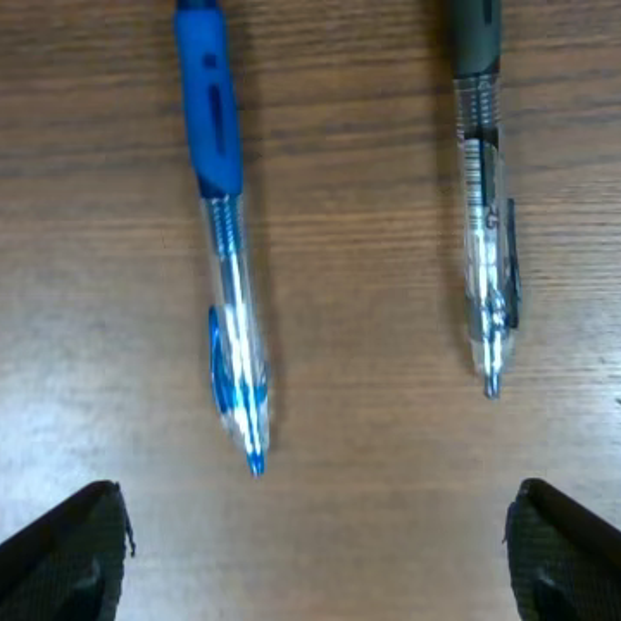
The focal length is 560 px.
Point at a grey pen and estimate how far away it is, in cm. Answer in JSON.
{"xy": [489, 307], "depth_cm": 15.0}
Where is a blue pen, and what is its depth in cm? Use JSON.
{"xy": [240, 361], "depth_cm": 15.9}
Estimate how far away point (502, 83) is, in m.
0.133
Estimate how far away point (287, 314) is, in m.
0.159
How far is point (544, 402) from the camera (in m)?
0.171
